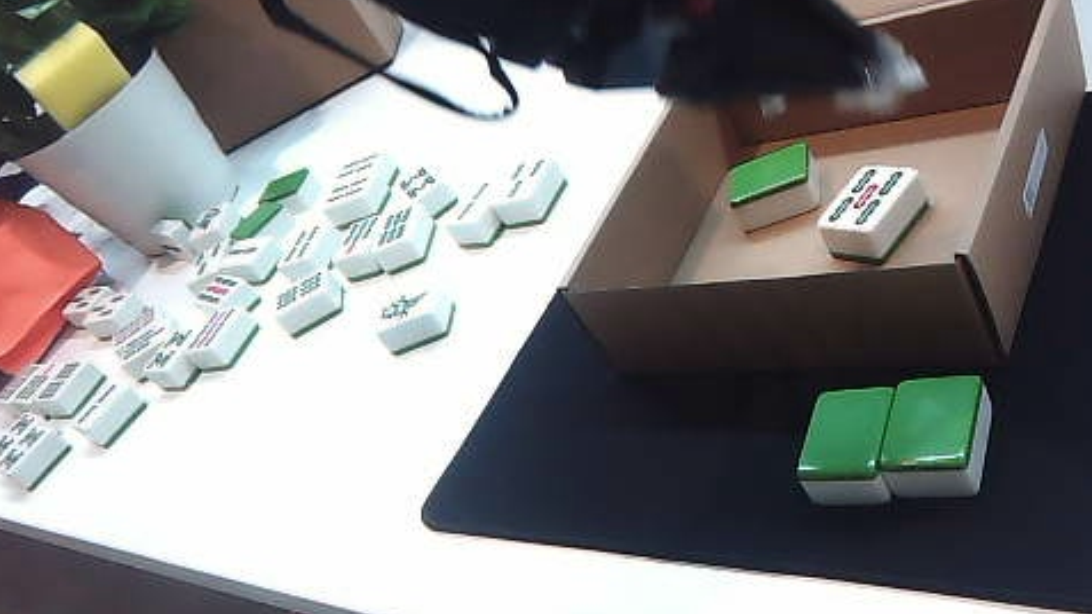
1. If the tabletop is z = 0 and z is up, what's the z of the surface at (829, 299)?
It's 1.6 inches up.
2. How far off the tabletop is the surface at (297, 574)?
It's 0.0 inches up.
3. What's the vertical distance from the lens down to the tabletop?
It's 12.5 inches up.
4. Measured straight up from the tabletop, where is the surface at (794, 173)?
Its height is 1.0 inches.
